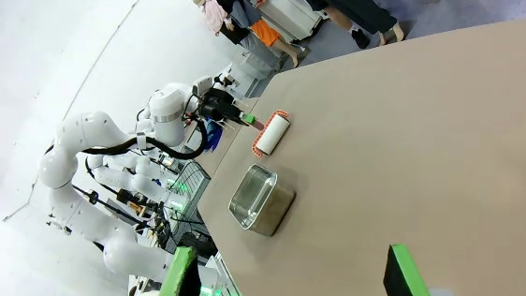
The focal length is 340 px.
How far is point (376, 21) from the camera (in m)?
2.150
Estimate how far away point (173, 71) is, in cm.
424.9
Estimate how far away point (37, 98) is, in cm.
345.1
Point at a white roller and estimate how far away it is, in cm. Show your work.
Pixel: (269, 140)
Endpoints: (261, 151), (283, 117)
Size in the image = sqrt((283 - 261)^2 + (151 - 117)^2) = 40 px
True size: about 10.5 cm
Depth = focal length * true size / size in the image = 340 * 10.5 / 40 = 89.2 cm
